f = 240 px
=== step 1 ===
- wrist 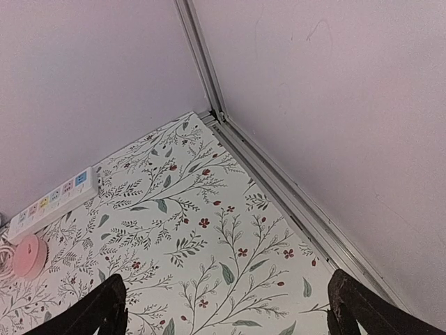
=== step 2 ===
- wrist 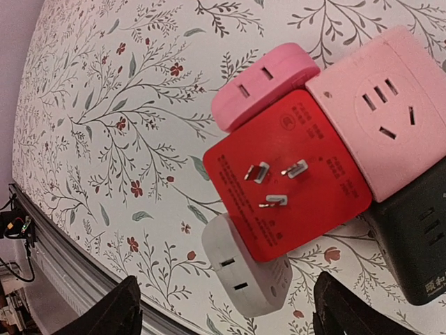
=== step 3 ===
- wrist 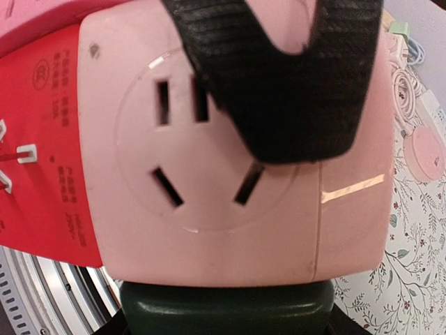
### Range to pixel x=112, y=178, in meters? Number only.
0.045

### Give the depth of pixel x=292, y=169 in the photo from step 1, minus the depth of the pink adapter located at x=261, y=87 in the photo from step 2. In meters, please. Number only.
0.289

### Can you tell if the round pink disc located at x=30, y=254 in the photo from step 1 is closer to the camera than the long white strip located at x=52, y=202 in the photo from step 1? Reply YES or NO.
YES

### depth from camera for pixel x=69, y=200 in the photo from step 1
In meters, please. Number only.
0.436

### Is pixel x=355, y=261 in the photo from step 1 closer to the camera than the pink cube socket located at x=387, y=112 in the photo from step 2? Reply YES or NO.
NO

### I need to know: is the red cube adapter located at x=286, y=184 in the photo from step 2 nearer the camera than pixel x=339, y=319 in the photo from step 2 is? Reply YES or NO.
NO

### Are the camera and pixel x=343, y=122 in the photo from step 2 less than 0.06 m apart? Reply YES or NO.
NO

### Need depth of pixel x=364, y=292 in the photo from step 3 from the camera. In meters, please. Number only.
0.250

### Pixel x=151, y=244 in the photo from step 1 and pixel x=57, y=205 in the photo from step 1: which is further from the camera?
pixel x=57, y=205 in the photo from step 1

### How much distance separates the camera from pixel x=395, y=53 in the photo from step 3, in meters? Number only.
0.311

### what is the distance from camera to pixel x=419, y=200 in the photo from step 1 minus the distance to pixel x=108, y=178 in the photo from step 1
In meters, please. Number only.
-0.337

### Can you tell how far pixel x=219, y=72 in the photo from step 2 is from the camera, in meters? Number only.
0.182

